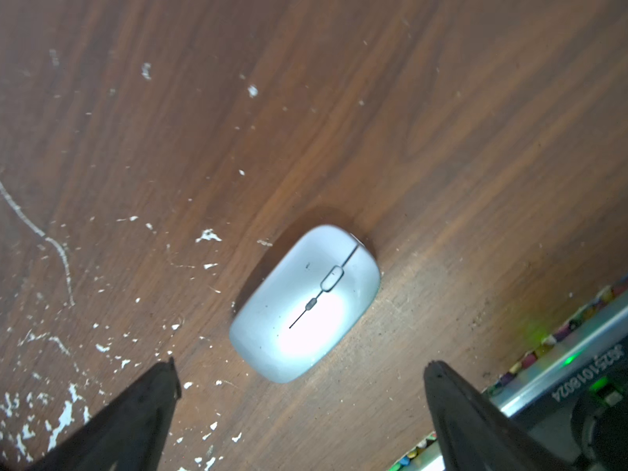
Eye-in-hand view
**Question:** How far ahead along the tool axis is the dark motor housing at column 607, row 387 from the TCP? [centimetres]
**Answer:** Around 2.4 cm

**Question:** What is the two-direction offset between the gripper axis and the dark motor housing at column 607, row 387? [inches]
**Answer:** Right: 6.1 in; down: 1.5 in

